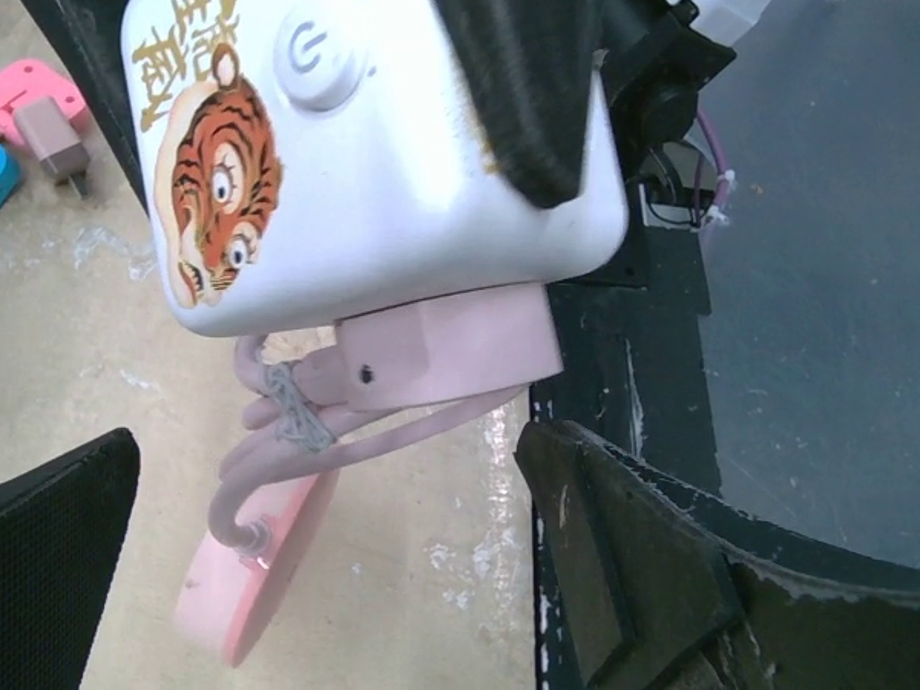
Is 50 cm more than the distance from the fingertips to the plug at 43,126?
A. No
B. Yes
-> B. Yes
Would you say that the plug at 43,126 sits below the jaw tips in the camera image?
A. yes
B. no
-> B. no
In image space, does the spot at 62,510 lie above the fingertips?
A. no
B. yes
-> A. no
